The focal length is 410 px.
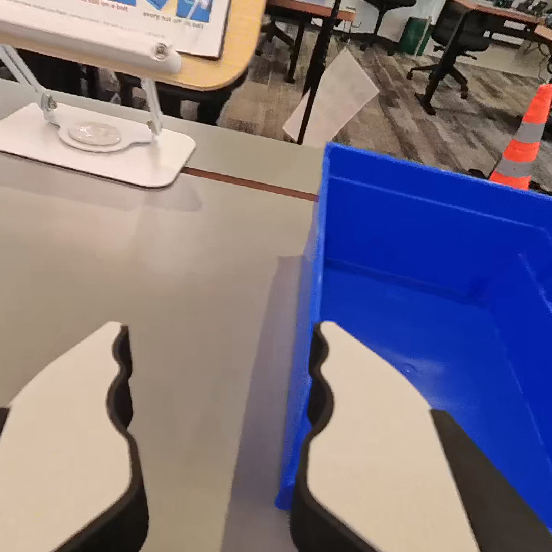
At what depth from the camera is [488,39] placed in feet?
14.424

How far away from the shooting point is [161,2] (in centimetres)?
39.3

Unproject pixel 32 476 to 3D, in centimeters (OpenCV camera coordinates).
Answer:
(-4.4, 3.6, 6.3)

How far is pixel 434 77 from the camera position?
4.270 m

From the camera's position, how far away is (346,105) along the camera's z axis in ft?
7.921

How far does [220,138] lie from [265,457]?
49.7cm

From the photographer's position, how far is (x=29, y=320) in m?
0.274

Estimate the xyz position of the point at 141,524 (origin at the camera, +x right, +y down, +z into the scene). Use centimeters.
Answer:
(-2.5, 4.6, 6.6)

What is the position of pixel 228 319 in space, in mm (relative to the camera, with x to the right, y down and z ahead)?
(-40, 38, 327)

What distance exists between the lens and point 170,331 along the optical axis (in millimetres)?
301

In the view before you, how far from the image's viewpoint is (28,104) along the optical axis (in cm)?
57.2

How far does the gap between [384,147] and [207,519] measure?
126.88 inches

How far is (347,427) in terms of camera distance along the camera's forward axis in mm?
83

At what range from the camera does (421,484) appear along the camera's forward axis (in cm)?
7.1
